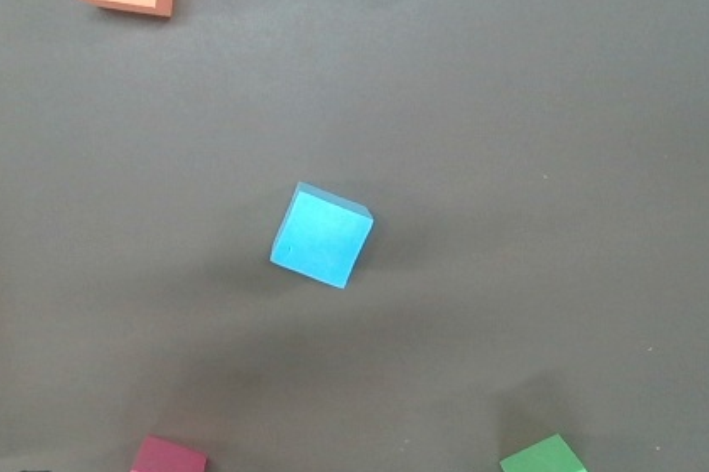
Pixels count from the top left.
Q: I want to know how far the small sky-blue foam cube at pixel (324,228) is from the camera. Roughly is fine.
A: 49 centimetres
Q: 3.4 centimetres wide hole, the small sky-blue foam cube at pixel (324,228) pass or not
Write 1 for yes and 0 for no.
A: 0
